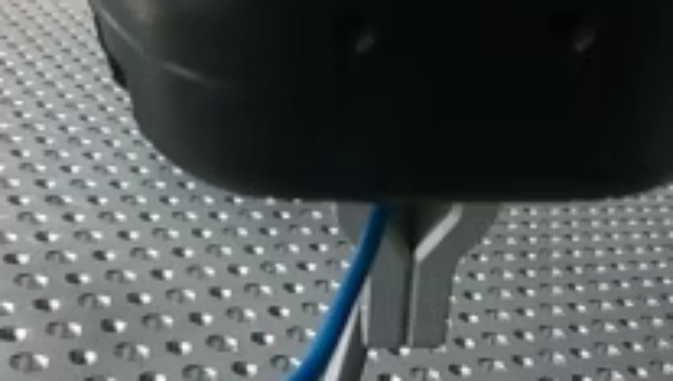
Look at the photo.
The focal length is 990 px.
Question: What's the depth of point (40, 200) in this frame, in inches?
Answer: 13.6 in.

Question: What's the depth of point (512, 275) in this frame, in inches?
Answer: 15.4 in.

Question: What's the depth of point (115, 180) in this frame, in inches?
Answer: 14.9 in.

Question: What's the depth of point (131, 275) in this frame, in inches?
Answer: 12.2 in.

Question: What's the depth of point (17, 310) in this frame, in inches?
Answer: 10.8 in.

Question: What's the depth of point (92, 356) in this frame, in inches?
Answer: 10.3 in.

